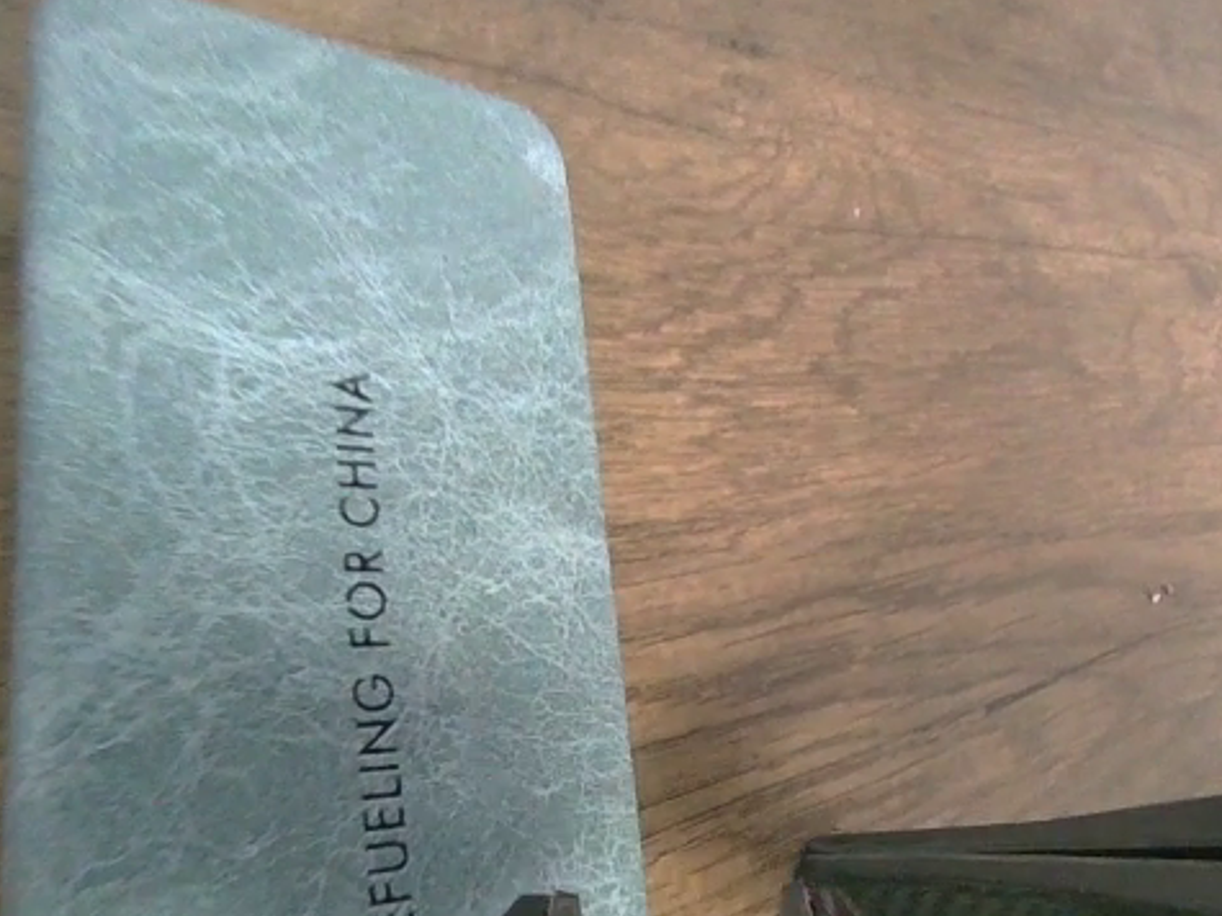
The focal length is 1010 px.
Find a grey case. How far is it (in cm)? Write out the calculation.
Pixel: (320, 701)
Edges: (19, 585), (608, 585)
Size in pixels = 608 - 19 = 589 px
Actual size ≈ 6.4 cm
Distance = focal length · actual size / size in pixels = 1010 · 6.4 / 589 = 11.0 cm
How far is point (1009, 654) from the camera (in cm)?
22.8
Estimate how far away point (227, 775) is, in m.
0.10
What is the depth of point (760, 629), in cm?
18.8
